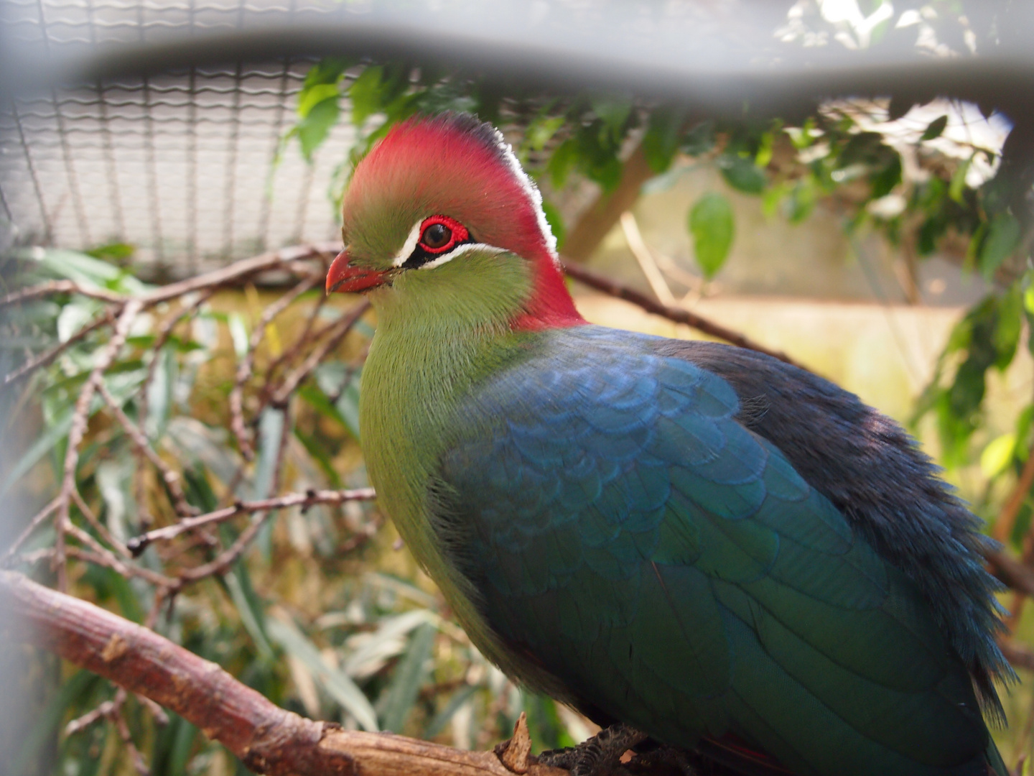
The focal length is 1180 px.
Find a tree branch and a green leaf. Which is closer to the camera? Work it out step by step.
Tree branch: at (248, 508), depth ≈ 32.0 cm
Green leaf: at (324, 672), depth ≈ 46.8 cm
Comparison: 32.0 < 46.8
Answer: tree branch
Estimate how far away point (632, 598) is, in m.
0.265
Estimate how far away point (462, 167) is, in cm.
28.7
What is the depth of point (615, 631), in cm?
26.8
